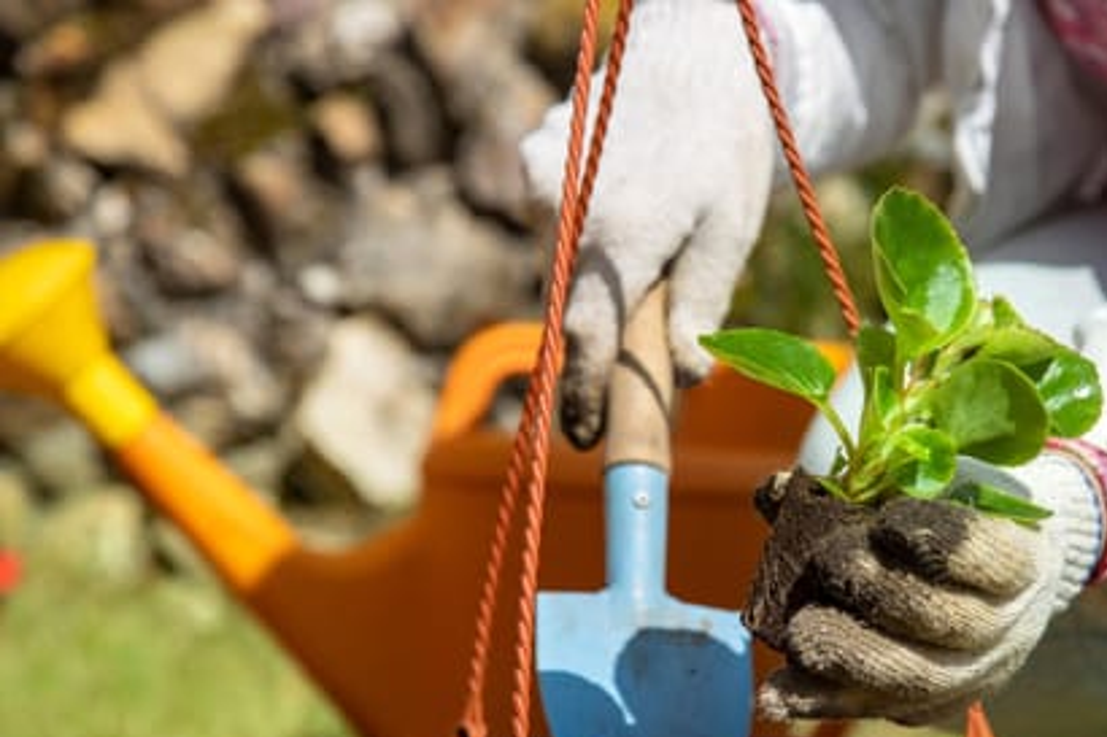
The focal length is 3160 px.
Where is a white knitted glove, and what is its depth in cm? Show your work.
Position in the image: (916, 595)
Endpoints: (773, 646), (1102, 527)
Apparent size = √((1102 - 773)² + (646 - 527)²) = 350 px
Actual size ≈ 12.2 cm
Depth = focal length × actual size / apparent size = 3160 × 12.2 / 350 = 110.1 cm
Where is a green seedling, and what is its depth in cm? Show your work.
Position in the image: (930, 373)
Endpoints: (706, 336), (1075, 435)
Apparent size = √((1075 - 706)² + (435 - 336)²) = 382 px
Actual size ≈ 13.8 cm
Depth = focal length × actual size / apparent size = 3160 × 13.8 / 382 = 114.2 cm
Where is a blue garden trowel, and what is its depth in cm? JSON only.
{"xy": [641, 638], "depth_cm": 126.5}
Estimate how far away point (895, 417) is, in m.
1.145
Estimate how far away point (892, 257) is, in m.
1.137
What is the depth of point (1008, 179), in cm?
156.4
